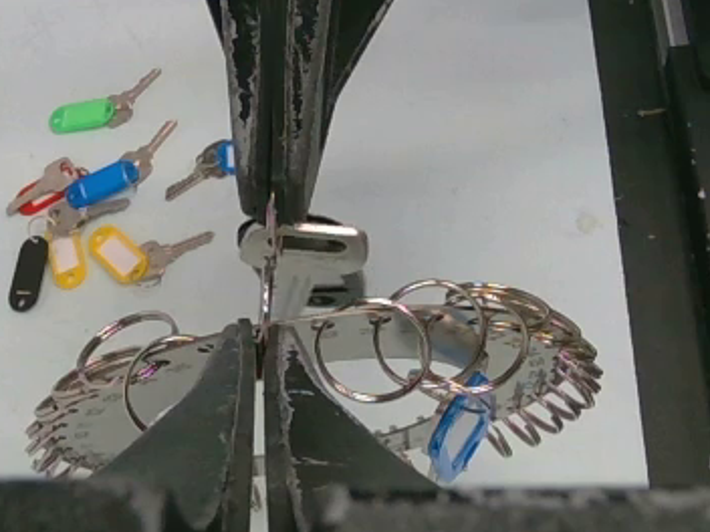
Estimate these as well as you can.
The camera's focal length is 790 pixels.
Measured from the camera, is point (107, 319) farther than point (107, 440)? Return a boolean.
true
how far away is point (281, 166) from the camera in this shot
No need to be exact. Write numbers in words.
thirteen centimetres
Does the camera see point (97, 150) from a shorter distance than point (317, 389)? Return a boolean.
false
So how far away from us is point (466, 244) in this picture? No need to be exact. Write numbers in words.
forty-four centimetres
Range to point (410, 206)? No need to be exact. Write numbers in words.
forty-six centimetres
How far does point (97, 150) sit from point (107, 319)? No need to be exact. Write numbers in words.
twelve centimetres
